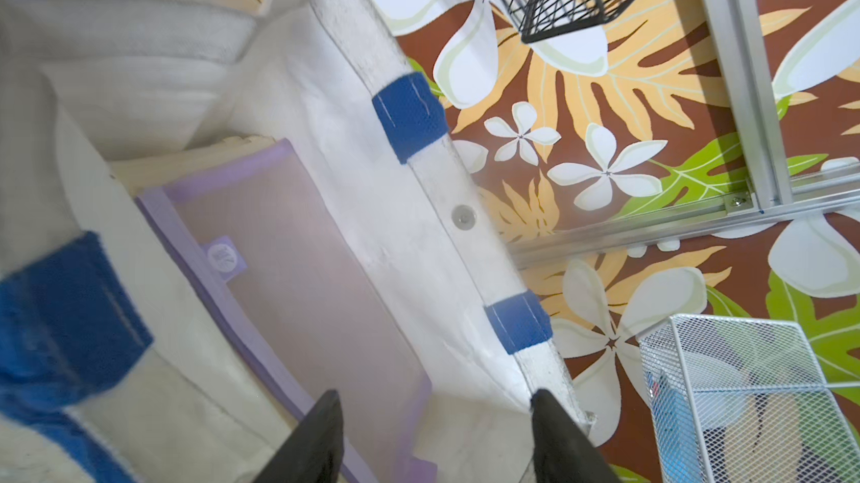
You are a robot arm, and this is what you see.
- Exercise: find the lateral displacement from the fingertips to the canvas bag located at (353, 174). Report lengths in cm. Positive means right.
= -5.7
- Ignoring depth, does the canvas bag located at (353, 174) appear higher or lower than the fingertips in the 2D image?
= higher
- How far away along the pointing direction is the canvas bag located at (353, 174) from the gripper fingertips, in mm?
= 151
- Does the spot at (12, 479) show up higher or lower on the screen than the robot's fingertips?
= lower
